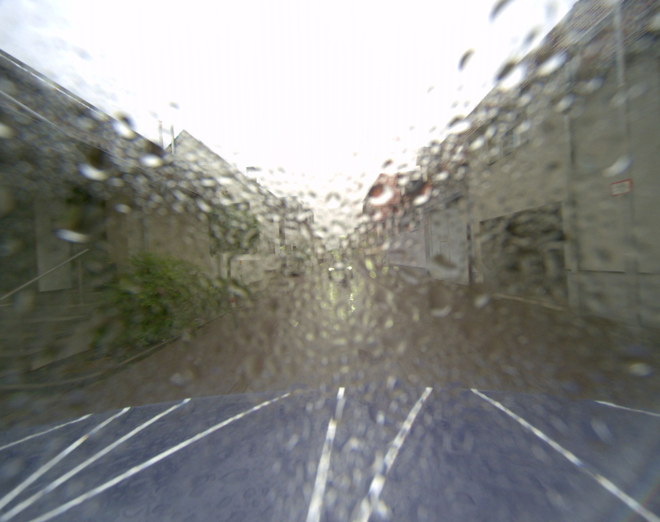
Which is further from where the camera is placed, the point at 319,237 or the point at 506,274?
the point at 319,237

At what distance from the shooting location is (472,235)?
344 inches

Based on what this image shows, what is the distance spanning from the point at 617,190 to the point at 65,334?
9414 mm

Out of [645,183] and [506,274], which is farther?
[506,274]

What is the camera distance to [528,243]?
813 centimetres

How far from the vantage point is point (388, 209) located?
24107 mm

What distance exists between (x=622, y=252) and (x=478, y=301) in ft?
13.1

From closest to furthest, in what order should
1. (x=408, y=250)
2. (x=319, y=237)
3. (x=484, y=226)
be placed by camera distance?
(x=484, y=226) < (x=408, y=250) < (x=319, y=237)

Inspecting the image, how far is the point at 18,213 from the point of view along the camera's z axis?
532 cm

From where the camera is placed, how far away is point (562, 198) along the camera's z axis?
5.07 m

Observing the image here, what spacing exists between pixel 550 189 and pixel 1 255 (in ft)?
39.5

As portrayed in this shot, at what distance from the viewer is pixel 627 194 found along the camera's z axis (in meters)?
3.46

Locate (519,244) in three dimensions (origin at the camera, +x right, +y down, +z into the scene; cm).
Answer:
(623, -55, 812)

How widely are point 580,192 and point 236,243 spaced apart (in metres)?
9.95

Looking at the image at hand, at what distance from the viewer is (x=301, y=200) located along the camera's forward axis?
36636 mm

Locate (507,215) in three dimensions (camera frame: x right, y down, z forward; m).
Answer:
(4.86, -1.25, 6.76)

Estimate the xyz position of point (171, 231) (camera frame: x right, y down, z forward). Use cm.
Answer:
(-433, -82, 732)

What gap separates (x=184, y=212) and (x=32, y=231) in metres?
3.09

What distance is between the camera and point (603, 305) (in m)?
4.41

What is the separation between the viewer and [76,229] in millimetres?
5997

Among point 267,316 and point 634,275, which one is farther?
point 267,316

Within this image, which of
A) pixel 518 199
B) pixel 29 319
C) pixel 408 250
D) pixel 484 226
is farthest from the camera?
pixel 408 250

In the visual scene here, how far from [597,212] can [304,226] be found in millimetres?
34388
